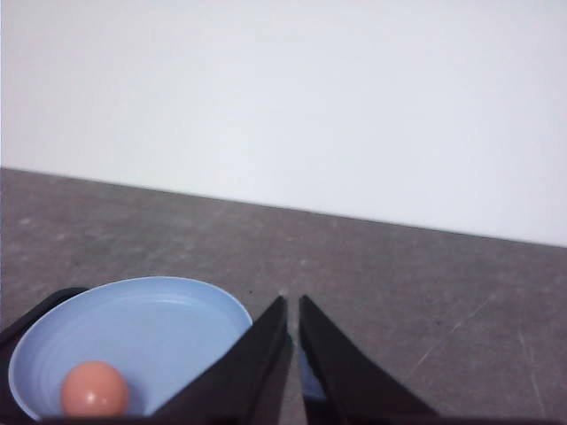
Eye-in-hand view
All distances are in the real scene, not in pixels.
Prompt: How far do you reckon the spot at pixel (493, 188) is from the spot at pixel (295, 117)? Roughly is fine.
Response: ~36 centimeters

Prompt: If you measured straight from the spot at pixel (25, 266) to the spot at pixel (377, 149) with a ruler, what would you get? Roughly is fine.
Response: ~54 centimeters

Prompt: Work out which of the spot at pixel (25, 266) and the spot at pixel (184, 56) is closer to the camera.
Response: the spot at pixel (25, 266)

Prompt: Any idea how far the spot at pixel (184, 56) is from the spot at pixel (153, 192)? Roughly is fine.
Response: ~25 centimeters

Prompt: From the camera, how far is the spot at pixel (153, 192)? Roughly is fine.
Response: ~75 centimeters

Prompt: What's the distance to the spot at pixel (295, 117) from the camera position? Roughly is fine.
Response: ~69 centimeters

